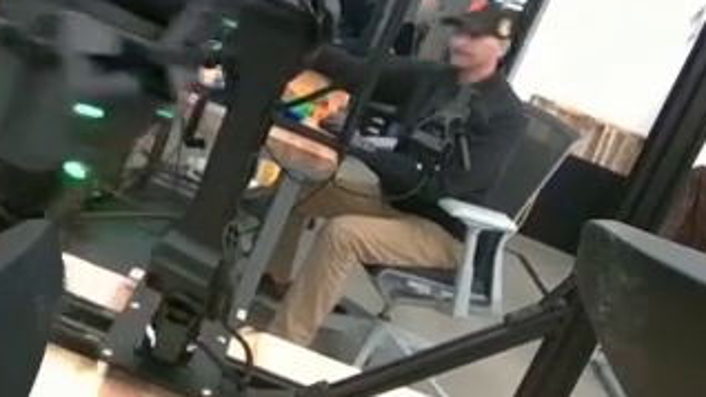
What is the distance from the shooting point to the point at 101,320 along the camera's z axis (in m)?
0.766

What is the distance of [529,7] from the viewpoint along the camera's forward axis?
446.2 cm

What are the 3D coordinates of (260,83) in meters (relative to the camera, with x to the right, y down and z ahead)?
(-0.083, -0.103, 0.629)

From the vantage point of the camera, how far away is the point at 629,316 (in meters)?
0.101

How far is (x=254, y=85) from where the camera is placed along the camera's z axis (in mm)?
629

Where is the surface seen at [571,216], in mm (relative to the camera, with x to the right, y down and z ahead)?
(1219, 89, 4288)

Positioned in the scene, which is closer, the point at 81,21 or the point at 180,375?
the point at 81,21

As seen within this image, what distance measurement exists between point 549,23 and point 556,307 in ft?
12.868

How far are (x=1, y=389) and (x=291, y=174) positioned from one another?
1.818 metres

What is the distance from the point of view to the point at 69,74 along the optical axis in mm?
322

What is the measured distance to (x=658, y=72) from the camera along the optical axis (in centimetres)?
423.0

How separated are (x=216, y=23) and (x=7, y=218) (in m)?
0.171

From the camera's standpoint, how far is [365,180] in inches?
85.76

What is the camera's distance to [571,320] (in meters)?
0.722

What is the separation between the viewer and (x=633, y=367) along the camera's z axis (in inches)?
3.98

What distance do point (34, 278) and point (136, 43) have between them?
297 mm

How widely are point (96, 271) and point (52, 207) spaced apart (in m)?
0.488

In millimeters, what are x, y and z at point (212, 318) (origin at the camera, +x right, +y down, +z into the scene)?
(-143, 119, 723)

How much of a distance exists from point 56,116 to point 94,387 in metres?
0.441
